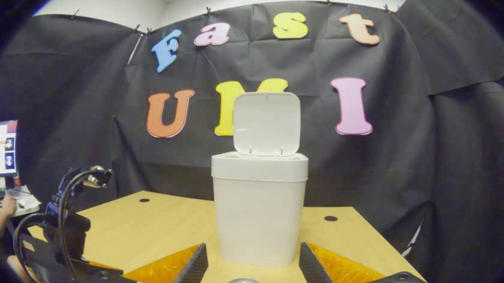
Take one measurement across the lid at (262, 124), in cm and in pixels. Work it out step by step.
True size ≈ 19.0 cm
Edges: (233, 124), (300, 124)
Apparent size = 300 - 233 = 67 px
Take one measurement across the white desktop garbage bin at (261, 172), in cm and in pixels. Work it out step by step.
True size ≈ 18.4 cm
Edges: (213, 179), (306, 179)
Apparent size = 306 - 213 = 93 px
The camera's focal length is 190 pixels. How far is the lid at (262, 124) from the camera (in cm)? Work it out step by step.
Distance from the camera = focal length × true size / apparent size = 190 × 19.0 / 67 = 53.9 cm
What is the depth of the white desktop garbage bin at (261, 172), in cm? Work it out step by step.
Distance from the camera = focal length × true size / apparent size = 190 × 18.4 / 93 = 37.6 cm
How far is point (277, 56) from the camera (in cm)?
82.1
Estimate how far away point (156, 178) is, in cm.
98.0
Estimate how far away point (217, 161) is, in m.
0.37
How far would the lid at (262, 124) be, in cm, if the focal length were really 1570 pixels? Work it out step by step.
Distance from the camera = focal length × true size / apparent size = 1570 × 19.0 / 67 = 445.2 cm
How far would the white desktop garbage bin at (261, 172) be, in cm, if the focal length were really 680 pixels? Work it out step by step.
Distance from the camera = focal length × true size / apparent size = 680 × 18.4 / 93 = 134.5 cm
